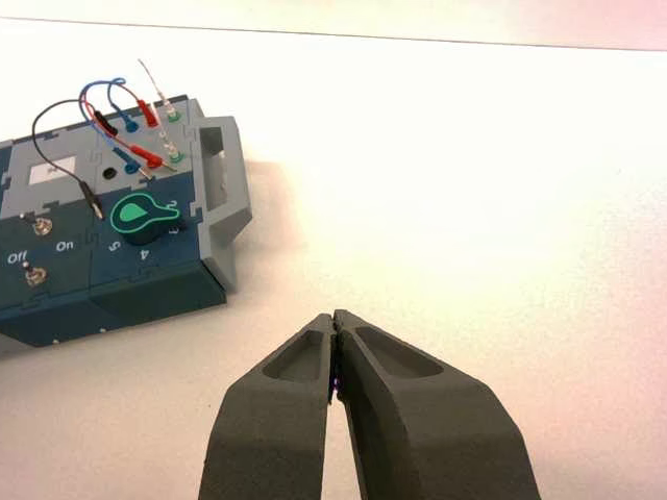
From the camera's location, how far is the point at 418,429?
7.3 centimetres

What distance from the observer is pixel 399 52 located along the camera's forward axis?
23.69 inches

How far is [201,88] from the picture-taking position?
1.997 ft

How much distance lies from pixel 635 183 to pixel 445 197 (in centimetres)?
19.2

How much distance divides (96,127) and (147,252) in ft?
0.562

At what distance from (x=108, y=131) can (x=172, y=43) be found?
0.946 ft

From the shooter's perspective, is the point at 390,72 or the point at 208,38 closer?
the point at 390,72

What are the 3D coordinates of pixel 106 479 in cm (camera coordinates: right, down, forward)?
(-19.9, 20.2, 37.7)

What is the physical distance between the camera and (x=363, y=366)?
101mm

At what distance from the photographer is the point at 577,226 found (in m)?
0.455

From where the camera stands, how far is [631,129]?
0.505 metres

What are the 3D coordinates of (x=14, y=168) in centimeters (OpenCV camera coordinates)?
(-33.9, -8.7, 44.8)

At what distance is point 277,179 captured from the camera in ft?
1.700

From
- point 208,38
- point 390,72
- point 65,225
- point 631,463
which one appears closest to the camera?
point 631,463

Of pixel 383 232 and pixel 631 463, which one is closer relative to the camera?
pixel 631 463

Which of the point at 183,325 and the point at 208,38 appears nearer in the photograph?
the point at 183,325

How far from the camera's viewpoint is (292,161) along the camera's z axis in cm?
52.9

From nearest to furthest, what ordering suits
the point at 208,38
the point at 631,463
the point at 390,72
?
the point at 631,463 < the point at 390,72 < the point at 208,38

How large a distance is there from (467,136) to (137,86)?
0.464 m

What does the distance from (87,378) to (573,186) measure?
53.3 centimetres

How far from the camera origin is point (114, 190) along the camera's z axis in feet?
1.380

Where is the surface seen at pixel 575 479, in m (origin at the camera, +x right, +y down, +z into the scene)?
(0.186, 0.178, 0.351)

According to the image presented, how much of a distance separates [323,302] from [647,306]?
0.959ft
